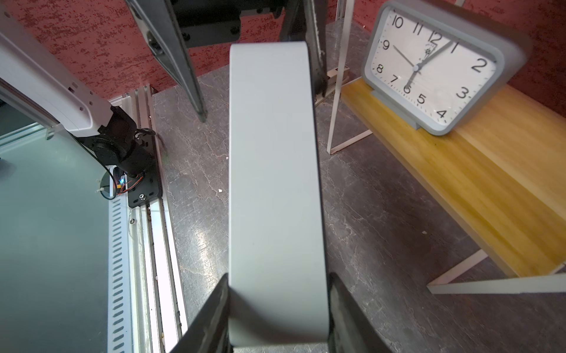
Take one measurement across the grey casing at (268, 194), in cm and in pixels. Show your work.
Physical span ≈ 4.0 cm
Endpoints: (228, 195), (320, 193)
Span in the image = √((320 - 228)² + (195 - 193)²) = 92 px
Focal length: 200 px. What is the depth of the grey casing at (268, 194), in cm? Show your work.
Distance = focal length × physical span / span in the image = 200 × 4.0 / 92 = 8.7 cm
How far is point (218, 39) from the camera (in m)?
0.167
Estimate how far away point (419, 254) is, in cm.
33.7
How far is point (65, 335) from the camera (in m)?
0.337
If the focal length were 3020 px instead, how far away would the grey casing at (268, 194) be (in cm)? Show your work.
Distance = focal length × physical span / span in the image = 3020 × 4.0 / 92 = 131.3 cm
